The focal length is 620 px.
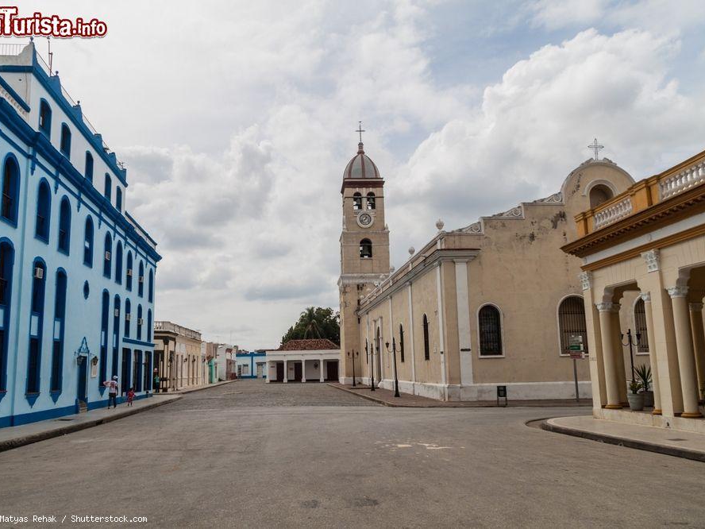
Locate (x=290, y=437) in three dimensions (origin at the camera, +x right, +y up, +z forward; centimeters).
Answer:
(-139, -390, 1389)

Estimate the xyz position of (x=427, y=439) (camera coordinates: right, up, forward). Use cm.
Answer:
(159, -372, 1313)

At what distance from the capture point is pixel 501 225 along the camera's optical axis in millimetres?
29038

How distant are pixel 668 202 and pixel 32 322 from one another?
18.3 m

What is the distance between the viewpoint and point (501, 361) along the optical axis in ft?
91.3

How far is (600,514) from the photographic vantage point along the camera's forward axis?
21.0ft

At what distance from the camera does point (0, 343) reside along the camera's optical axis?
17182mm

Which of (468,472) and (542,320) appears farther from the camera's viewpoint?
(542,320)

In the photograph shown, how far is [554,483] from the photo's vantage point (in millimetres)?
8080

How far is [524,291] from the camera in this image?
28.7m

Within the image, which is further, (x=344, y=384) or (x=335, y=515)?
(x=344, y=384)

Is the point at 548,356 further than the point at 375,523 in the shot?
Yes

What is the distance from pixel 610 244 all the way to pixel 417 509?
1178 centimetres

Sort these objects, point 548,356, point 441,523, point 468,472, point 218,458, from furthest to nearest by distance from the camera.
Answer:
point 548,356 > point 218,458 > point 468,472 > point 441,523

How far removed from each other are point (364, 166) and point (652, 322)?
4664 centimetres

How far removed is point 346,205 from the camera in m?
58.4

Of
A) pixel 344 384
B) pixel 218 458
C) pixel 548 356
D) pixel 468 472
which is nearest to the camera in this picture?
pixel 468 472

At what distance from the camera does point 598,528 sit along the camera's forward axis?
586 cm

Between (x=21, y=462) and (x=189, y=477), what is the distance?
14.7 feet

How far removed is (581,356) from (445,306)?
6.60 m

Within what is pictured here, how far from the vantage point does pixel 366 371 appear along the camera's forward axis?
185 feet

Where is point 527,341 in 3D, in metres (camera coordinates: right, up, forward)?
(7.95, -3.48, 28.13)

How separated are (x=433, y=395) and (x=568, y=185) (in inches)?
466
